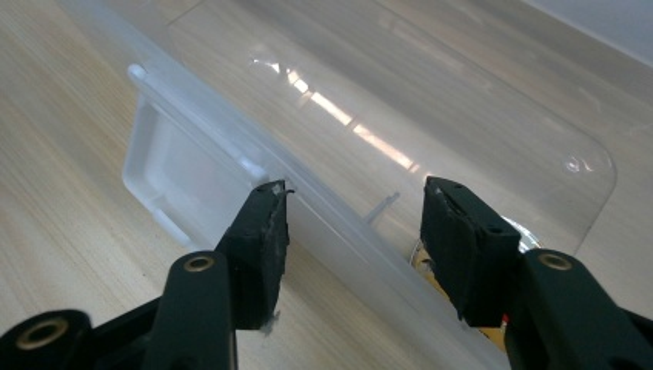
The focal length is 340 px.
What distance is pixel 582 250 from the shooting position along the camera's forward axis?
0.189 m

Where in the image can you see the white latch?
(177,174)

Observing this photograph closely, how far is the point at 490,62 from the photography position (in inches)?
9.36

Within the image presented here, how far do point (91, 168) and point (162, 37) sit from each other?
0.353 ft

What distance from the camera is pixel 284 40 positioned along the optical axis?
0.795 feet

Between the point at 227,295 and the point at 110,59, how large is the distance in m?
0.246

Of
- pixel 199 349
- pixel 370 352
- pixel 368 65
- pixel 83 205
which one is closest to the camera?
pixel 199 349

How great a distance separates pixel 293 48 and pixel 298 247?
0.143m

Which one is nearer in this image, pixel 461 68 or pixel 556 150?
pixel 556 150

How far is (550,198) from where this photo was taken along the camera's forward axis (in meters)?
0.201

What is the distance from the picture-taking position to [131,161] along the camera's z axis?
0.190m

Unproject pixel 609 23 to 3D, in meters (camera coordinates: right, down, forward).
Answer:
(0.215, -0.122, 0.253)

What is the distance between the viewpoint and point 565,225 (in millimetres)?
194

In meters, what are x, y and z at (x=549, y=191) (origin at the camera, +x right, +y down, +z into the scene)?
(0.135, 0.004, 0.202)

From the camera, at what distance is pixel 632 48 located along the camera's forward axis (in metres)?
0.244

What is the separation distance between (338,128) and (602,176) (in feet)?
0.549

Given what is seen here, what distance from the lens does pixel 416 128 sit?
0.710 feet
